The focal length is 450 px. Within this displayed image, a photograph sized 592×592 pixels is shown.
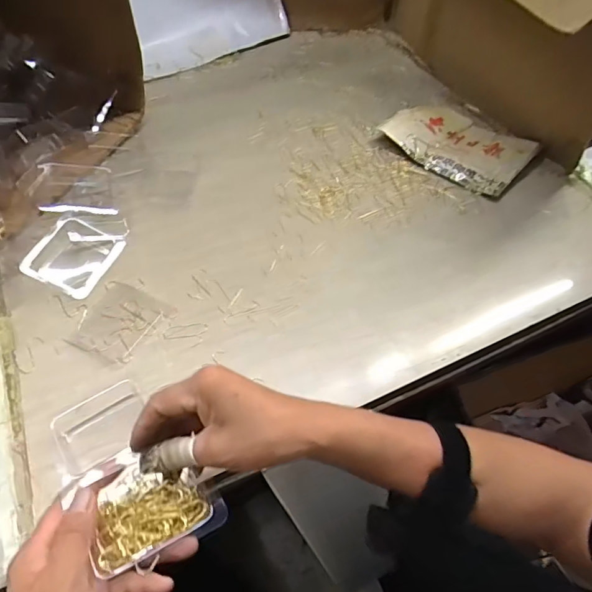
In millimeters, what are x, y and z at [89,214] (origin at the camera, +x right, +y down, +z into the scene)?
(-263, -104, 577)

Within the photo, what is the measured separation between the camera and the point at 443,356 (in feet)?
1.545

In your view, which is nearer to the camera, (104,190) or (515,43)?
(104,190)

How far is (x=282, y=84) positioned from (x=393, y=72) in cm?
20.0

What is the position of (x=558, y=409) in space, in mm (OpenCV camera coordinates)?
(701, 303, 1211)

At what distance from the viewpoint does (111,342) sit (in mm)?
471

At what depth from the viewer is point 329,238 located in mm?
570

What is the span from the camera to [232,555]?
0.577 metres

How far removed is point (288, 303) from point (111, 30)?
46.5 centimetres

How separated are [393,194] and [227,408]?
0.430m

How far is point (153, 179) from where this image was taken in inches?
24.56

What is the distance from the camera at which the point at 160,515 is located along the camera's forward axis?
0.305m

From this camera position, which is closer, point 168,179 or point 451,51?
point 168,179

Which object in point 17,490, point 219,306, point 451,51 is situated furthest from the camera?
point 451,51

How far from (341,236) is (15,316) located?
383 mm

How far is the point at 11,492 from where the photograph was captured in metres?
0.384

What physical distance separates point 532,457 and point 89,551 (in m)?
0.325

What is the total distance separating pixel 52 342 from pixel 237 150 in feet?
1.245

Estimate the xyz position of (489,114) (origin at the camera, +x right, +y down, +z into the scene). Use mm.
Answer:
(328, -308, 772)

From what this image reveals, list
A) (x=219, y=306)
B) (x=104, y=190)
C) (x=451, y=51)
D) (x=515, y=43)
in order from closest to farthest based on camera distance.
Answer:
(x=219, y=306)
(x=104, y=190)
(x=515, y=43)
(x=451, y=51)

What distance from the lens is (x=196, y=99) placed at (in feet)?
2.482

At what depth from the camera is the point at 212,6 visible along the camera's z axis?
828 mm

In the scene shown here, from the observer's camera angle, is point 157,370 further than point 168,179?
No
